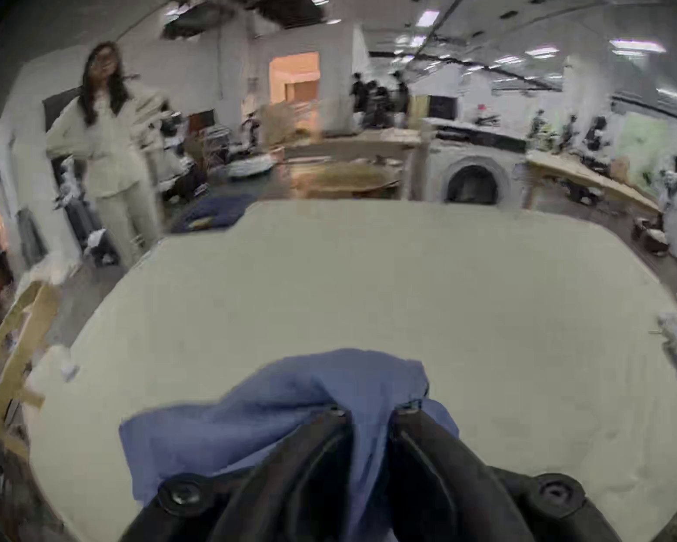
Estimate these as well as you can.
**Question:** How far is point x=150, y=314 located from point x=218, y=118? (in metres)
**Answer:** approximately 5.951 m

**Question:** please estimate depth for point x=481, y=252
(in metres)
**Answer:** approximately 0.581 m

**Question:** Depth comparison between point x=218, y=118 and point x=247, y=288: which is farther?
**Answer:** point x=218, y=118

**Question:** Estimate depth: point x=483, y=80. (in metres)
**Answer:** approximately 4.775 m

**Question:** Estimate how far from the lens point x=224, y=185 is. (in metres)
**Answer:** approximately 3.322 m

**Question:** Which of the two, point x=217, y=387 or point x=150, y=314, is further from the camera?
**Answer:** point x=150, y=314

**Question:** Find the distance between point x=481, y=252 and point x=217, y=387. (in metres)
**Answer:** approximately 0.661 m

